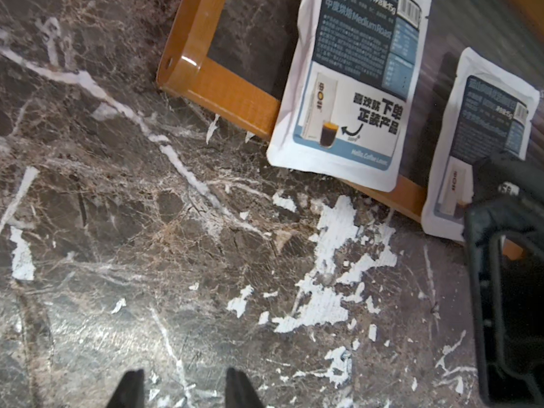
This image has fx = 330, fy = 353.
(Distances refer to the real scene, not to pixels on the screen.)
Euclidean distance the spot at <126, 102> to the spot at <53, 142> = 4.2 cm
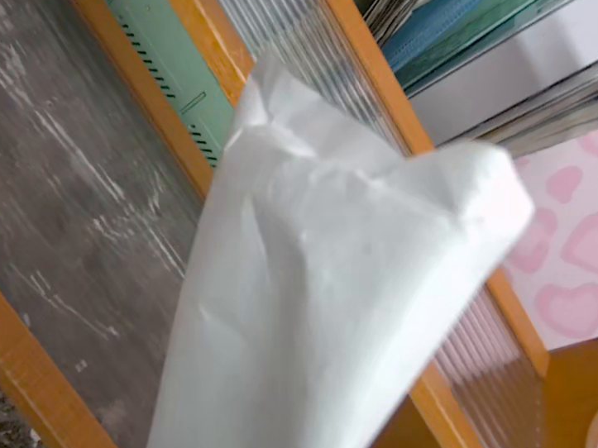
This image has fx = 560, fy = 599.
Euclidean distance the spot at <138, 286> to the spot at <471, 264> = 25.8 cm
